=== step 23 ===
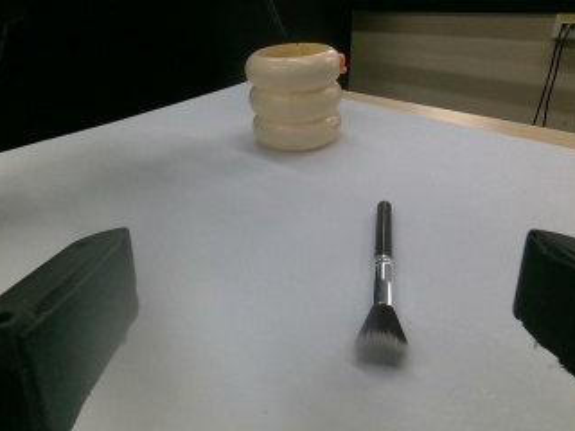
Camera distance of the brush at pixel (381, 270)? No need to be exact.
243 millimeters.
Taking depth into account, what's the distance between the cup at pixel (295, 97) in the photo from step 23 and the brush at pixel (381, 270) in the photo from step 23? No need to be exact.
220 millimeters.
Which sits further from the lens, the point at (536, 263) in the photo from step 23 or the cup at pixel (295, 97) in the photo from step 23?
The cup at pixel (295, 97) in the photo from step 23.
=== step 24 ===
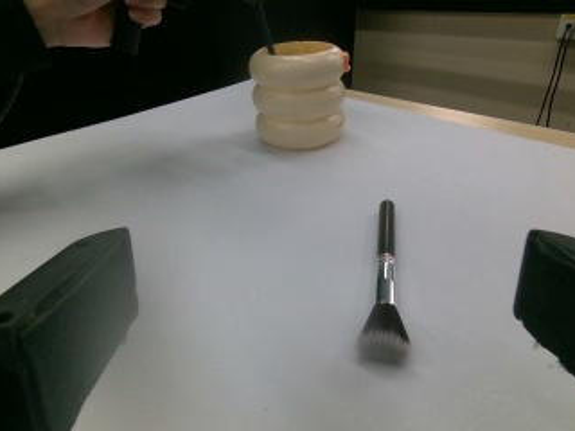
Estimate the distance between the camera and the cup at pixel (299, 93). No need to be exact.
392 millimeters.
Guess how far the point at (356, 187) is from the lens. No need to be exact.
351 millimeters.
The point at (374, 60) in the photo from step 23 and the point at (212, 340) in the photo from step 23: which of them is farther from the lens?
The point at (374, 60) in the photo from step 23.
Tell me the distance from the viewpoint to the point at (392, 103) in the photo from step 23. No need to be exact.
615 millimeters.
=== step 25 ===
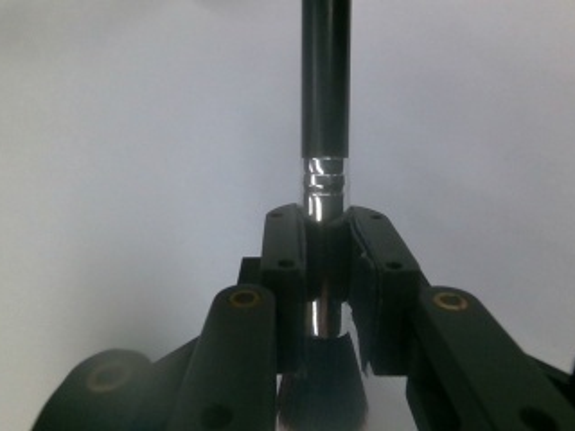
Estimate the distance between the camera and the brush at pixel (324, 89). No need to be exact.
77 millimeters.
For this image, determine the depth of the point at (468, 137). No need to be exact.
178 millimeters.
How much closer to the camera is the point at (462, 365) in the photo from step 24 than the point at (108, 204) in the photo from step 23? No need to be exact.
171 millimeters.
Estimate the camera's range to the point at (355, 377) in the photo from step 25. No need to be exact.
86 millimeters.
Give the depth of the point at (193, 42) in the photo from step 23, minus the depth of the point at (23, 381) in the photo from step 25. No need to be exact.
796 millimeters.
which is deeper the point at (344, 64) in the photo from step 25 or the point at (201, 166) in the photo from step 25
The point at (201, 166) in the photo from step 25.
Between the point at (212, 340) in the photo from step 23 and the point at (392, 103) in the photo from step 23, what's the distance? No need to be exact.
512 millimeters.
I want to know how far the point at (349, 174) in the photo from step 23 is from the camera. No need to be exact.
374 millimeters.
